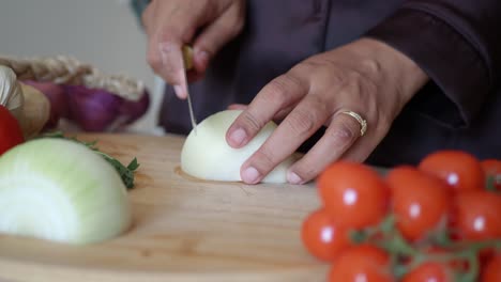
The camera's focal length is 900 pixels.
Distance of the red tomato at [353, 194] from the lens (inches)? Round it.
The depth of the red tomato at [353, 194] is 17 inches.

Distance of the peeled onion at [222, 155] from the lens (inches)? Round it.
The depth of the peeled onion at [222, 155] is 24 inches.

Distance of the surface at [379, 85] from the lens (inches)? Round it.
The depth of the surface at [379, 85] is 26 inches.

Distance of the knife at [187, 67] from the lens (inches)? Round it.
The depth of the knife at [187, 67] is 30 inches.

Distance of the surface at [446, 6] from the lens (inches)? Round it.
The depth of the surface at [446, 6] is 26 inches.

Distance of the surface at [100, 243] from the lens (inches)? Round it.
The depth of the surface at [100, 243] is 19 inches.

